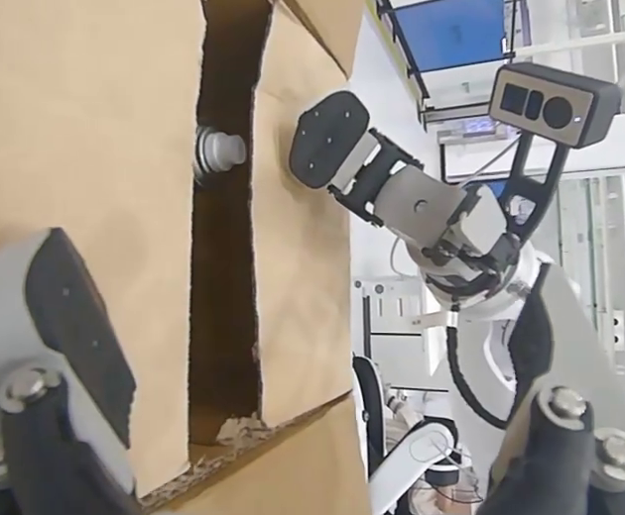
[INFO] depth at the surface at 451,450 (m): 1.8
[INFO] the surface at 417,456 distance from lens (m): 1.9
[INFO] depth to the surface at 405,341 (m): 3.1
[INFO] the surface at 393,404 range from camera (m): 2.6
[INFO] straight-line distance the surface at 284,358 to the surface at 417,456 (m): 1.9
